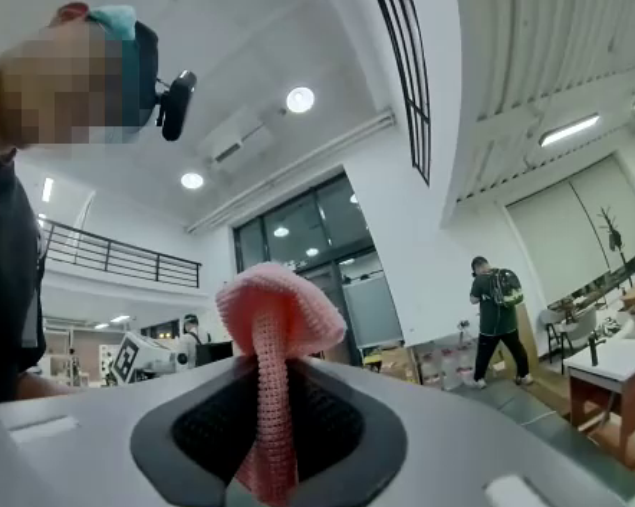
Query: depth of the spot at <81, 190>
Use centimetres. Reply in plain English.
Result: The depth of the spot at <81, 190> is 340.4 centimetres.
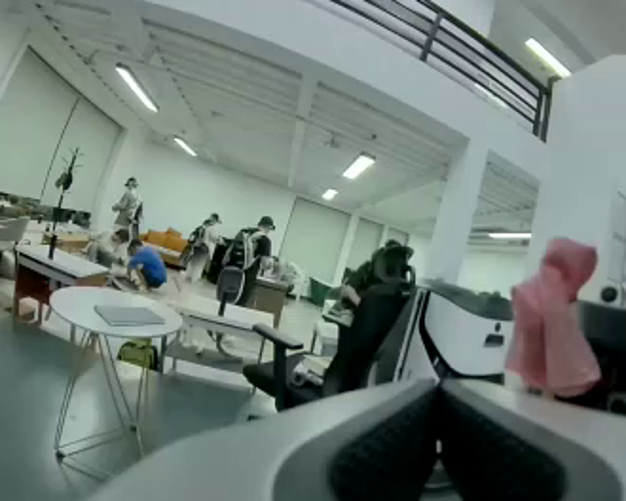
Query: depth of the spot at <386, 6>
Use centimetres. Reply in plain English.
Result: The depth of the spot at <386, 6> is 218.8 centimetres.
